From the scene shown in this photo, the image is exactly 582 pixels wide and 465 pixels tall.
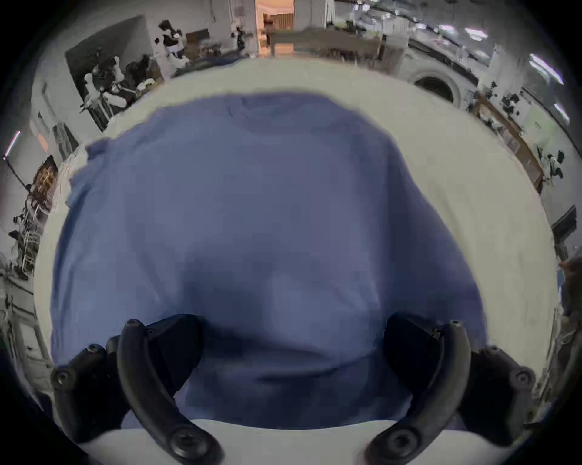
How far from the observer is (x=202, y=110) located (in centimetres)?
17.7

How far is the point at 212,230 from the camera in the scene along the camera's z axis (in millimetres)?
119

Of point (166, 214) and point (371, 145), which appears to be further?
point (371, 145)

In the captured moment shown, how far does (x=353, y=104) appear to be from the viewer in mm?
186

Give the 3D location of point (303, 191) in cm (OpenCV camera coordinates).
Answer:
(1.0, -3.3, 13.4)

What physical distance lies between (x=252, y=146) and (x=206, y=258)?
10.9cm

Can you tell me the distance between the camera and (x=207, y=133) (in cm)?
15.7

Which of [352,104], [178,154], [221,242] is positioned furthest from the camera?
[352,104]

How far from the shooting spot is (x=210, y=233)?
0.118m

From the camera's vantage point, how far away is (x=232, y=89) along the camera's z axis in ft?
0.661

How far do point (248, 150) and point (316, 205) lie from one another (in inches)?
3.28

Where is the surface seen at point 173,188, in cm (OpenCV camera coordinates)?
(-10.6, -4.0, 12.9)

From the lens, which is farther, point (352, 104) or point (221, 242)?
point (352, 104)

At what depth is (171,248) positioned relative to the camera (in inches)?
4.43

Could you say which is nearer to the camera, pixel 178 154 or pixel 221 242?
pixel 221 242

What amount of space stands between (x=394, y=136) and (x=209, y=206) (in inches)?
8.48

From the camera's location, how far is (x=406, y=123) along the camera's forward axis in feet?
0.585

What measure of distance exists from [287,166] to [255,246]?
0.074m

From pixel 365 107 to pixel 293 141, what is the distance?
0.452 feet

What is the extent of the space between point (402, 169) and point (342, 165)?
0.219 feet

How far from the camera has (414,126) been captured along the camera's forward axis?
7.03 inches

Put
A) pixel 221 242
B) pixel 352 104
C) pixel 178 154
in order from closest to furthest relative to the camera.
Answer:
1. pixel 221 242
2. pixel 178 154
3. pixel 352 104

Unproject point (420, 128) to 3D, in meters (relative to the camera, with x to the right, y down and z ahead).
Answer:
(0.197, -0.160, 0.182)
